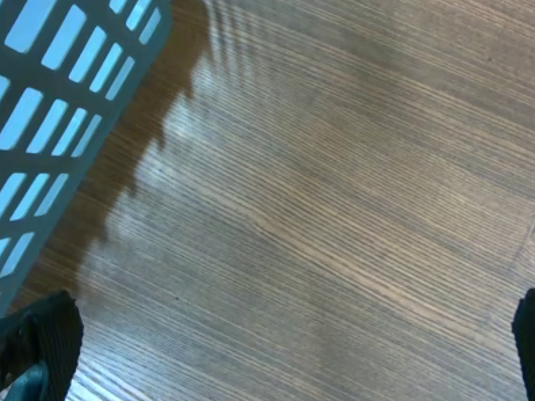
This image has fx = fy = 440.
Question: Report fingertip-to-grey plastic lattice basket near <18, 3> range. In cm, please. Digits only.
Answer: 13.0

